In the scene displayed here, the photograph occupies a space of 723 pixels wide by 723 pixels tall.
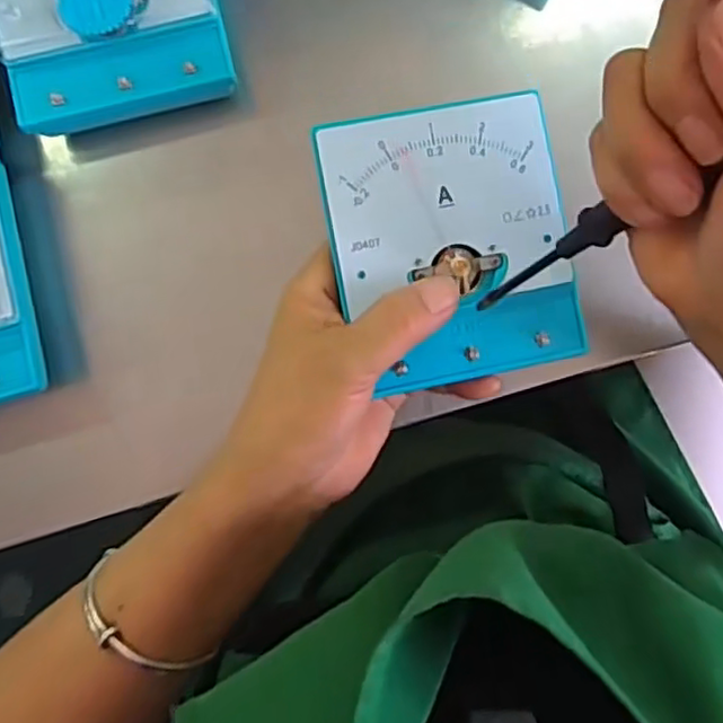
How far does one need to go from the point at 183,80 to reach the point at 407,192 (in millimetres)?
125

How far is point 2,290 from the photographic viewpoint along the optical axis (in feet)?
1.046

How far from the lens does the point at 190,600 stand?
0.304m

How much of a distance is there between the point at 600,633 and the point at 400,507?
0.187 meters

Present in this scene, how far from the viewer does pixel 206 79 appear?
321 millimetres

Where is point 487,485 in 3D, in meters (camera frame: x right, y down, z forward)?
(0.074, 0.065, 0.419)

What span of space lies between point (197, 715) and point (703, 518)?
1.180 feet

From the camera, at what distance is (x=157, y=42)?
0.315 m

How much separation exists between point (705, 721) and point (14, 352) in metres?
0.289

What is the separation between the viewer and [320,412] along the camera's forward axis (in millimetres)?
278

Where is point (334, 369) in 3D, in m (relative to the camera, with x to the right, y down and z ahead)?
(-0.009, 0.000, 0.272)

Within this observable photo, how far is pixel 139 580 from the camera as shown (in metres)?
0.309

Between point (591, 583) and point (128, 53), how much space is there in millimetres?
293

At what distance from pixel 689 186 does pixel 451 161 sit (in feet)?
0.378

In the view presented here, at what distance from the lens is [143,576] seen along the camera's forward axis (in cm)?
30.7

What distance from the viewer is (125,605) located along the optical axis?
1.018 feet

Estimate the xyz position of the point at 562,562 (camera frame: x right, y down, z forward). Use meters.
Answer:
(0.076, 0.071, 0.279)

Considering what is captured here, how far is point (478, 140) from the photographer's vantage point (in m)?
0.276
